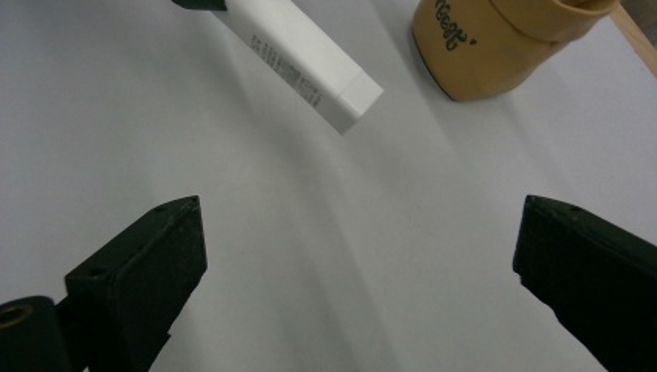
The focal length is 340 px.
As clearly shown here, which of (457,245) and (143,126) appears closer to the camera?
(143,126)

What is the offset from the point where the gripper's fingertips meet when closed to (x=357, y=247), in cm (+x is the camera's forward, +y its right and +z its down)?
(5.1, 0.5, 2.3)

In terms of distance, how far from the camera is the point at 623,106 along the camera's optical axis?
0.902 ft

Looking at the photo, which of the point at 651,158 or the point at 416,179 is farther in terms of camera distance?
the point at 651,158

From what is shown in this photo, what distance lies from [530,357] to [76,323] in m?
0.196

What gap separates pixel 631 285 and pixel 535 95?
0.228m

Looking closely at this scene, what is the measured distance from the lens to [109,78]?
0.518 feet

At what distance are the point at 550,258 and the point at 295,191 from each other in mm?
111

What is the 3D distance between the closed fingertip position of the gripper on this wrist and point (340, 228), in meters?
0.054

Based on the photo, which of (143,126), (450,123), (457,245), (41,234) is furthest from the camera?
(450,123)

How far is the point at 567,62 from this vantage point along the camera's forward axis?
0.904 feet

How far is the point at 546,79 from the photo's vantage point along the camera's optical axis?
0.848ft

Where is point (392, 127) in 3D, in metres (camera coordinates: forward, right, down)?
(0.197, 0.038, -0.034)

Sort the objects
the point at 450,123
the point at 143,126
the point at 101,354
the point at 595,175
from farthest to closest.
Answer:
the point at 595,175
the point at 450,123
the point at 143,126
the point at 101,354

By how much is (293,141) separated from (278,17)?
0.064m

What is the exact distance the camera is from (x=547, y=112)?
0.802 ft

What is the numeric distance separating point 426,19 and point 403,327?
178 millimetres

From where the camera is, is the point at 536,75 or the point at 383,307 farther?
the point at 536,75

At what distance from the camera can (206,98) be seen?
0.555 feet

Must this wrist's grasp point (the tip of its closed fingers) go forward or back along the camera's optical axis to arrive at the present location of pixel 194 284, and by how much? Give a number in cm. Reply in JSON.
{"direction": "back", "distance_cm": 2.8}

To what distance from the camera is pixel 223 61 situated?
0.180 metres

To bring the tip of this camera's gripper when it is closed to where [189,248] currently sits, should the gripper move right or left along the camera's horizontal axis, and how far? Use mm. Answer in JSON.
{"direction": "left", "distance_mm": 43}

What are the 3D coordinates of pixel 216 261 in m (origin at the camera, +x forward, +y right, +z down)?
(0.143, -0.047, 0.032)

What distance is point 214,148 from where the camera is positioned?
0.527ft

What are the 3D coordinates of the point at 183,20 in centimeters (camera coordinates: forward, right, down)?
(18.2, -7.8, -8.9)

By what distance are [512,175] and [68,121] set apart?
23.9 cm

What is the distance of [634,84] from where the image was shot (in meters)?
0.292
